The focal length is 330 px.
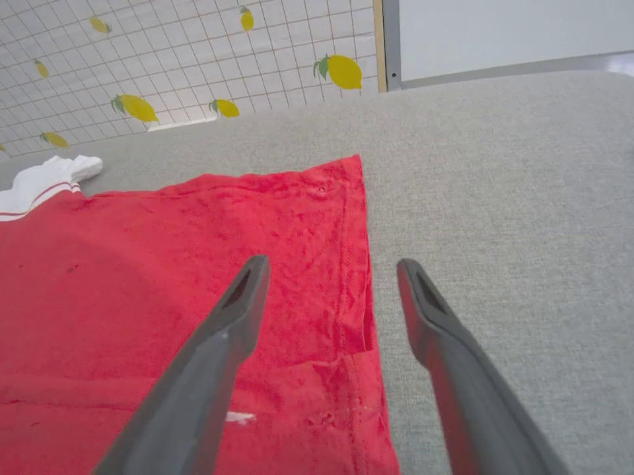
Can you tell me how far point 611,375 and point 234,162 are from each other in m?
0.313

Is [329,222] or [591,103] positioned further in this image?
[591,103]

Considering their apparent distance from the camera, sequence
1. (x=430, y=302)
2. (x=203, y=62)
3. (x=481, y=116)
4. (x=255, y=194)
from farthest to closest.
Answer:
(x=203, y=62) → (x=481, y=116) → (x=255, y=194) → (x=430, y=302)

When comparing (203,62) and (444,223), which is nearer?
(444,223)

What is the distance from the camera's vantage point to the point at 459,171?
0.251m

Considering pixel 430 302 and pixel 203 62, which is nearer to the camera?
pixel 430 302

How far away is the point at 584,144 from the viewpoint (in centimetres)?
25.1

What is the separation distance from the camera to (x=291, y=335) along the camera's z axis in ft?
0.605

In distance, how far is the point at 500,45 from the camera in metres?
0.892

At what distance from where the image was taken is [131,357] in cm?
19.3

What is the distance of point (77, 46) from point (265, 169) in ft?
2.853

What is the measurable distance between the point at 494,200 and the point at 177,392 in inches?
8.98

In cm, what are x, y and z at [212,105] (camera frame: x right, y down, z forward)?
(-28.9, -37.1, 91.4)

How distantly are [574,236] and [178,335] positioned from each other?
0.248m

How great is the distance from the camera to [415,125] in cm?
31.3

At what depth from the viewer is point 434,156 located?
27.0cm

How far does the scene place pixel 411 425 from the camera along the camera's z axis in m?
0.148

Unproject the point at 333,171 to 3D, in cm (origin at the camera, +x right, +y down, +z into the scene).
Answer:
(1.4, -5.5, 26.9)

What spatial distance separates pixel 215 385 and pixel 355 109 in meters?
0.350

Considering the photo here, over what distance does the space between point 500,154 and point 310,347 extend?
0.698 ft

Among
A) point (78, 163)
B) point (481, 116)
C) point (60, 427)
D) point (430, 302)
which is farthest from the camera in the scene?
point (78, 163)

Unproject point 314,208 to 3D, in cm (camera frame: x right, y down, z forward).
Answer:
(-0.1, -2.2, 24.8)

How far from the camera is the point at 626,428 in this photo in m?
0.131
